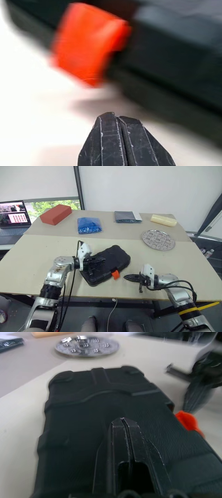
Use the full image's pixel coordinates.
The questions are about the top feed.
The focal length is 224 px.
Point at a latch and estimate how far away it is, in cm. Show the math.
Pixel: (87, 41)
Endpoints: (71, 75), (104, 10)
Apparent size = sqrt((104 - 71)^2 + (75 - 10)^2) = 73 px
Real size: about 3.7 cm
Distance = focal length * real size / apparent size = 224 * 3.7 / 73 = 11.4 cm
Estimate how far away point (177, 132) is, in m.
0.134
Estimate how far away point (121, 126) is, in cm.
8.1
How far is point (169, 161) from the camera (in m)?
0.066
